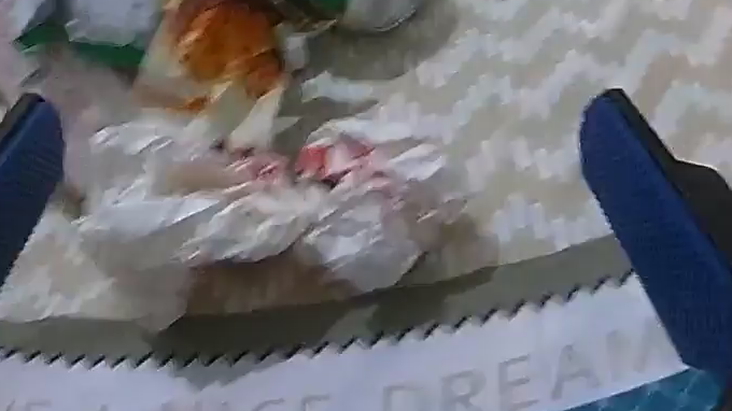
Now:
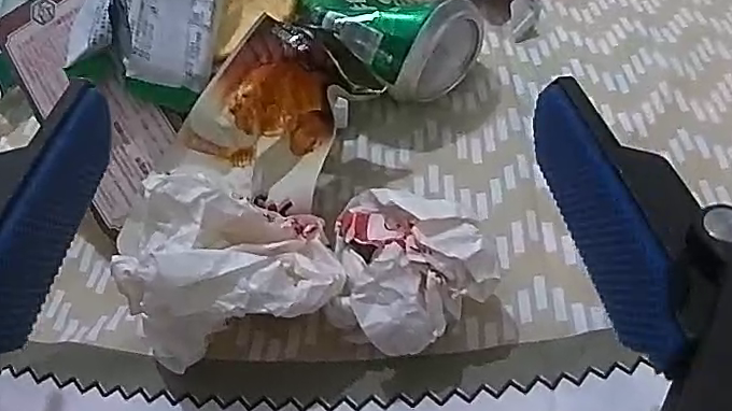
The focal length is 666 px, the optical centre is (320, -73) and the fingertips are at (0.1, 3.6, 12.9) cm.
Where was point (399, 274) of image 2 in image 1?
[359, 202]
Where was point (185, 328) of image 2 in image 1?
[151, 283]
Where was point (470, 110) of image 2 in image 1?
[429, 35]
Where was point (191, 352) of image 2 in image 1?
[164, 308]
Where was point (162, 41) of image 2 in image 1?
[105, 1]
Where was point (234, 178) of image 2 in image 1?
[193, 128]
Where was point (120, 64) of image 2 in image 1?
[66, 28]
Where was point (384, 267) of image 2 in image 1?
[344, 196]
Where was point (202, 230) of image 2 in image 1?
[155, 180]
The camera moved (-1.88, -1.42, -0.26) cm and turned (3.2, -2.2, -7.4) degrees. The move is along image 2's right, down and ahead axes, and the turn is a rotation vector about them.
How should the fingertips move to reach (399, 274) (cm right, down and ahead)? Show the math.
Same point in image 1: (359, 202)
Lens distortion: too large to triangulate
Depth by eye ≈ 20.3 cm
Right of the camera ≈ 2.7 cm
Down from the camera ≈ 11.8 cm
From the fingertips = (right, down, depth) - fingertips = (2.7, 11.8, 20.3) - (0.1, 3.6, 12.9) = (2.6, 8.2, 7.4) cm
Would the fingertips close on that exact spot? no
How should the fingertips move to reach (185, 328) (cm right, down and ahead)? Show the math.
Same point in image 1: (151, 283)
Lens distortion: too large to triangulate
Depth by eye ≈ 19.5 cm
Right of the camera ≈ -4.6 cm
Down from the camera ≈ 13.8 cm
From the fingertips = (right, down, depth) - fingertips = (-4.6, 13.8, 19.5) - (0.1, 3.6, 12.9) = (-4.7, 10.2, 6.6) cm
Would the fingertips close on that exact spot? no
